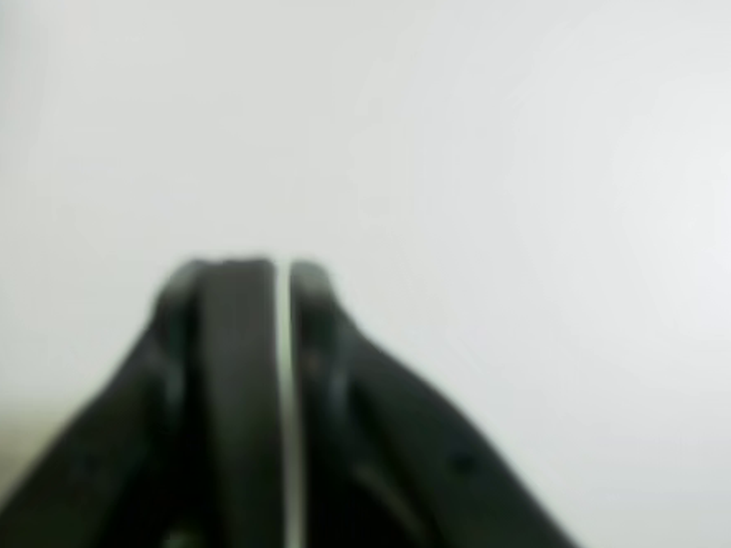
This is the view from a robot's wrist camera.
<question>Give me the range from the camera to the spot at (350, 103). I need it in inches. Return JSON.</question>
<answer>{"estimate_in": 6.5}</answer>
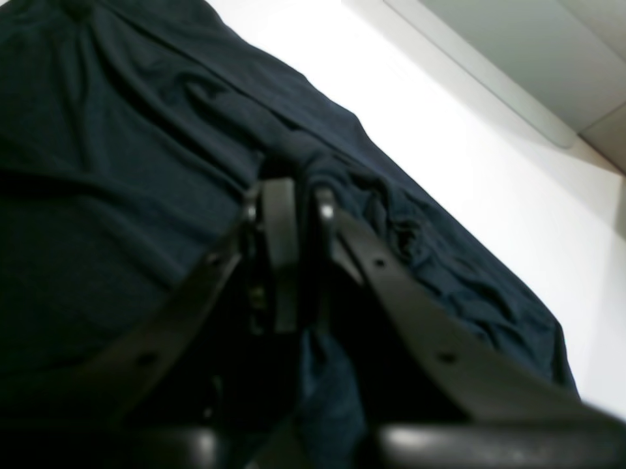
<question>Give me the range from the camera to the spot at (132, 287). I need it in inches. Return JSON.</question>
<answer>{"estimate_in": 9.6}</answer>
